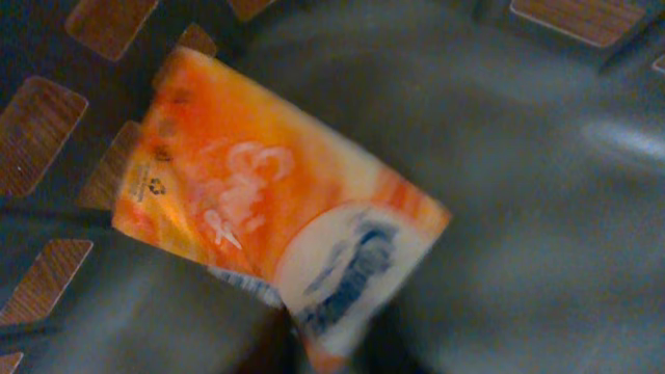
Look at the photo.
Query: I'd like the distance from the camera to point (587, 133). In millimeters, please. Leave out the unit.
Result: 95
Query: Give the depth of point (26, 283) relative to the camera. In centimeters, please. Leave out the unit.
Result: 8.8
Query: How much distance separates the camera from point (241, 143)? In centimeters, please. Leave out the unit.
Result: 7.7
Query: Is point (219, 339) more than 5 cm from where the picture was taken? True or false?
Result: True
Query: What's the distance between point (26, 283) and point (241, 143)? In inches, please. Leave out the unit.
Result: 2.8
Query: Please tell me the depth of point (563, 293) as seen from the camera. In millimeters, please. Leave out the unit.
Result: 92
